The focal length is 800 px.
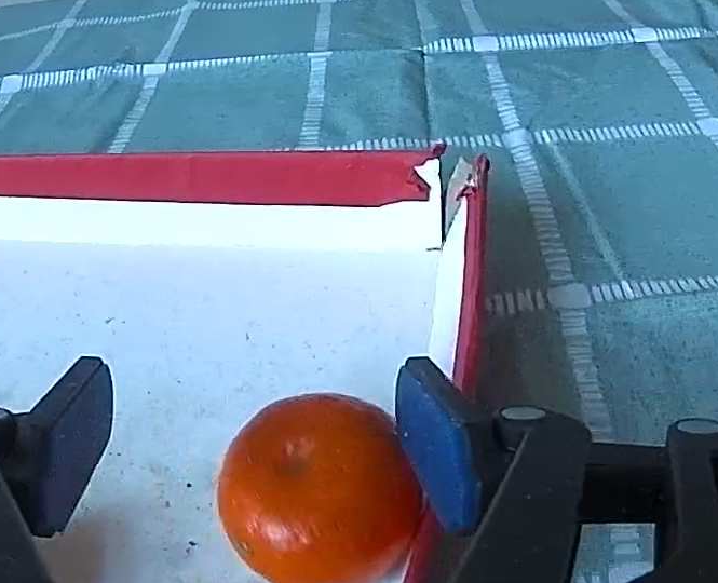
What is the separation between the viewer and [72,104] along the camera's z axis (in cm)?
40.1

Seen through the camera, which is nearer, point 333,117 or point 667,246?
point 667,246

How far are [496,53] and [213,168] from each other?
0.197 m

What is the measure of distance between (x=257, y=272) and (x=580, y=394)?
11.3 centimetres

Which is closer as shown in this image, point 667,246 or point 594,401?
point 594,401

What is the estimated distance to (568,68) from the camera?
15.08 inches

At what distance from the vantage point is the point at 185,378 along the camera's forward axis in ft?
0.767

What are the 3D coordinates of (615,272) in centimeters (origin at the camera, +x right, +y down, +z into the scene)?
(8.5, -0.5, 26.0)

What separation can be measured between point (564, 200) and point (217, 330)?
136 mm

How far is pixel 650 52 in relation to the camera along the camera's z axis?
388 millimetres

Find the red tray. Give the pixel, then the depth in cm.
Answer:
[92,176], 27.9 cm

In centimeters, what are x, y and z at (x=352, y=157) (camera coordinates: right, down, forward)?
(-0.2, -4.4, 26.2)

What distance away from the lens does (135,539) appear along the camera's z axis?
0.626 feet

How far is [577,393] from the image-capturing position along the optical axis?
0.220 metres

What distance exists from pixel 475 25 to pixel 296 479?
33.8 cm

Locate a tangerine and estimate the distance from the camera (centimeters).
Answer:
(319,495), 16.1 centimeters

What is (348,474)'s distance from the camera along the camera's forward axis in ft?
0.536

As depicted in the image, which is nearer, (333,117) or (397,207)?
(397,207)

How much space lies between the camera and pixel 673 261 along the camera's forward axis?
260 millimetres
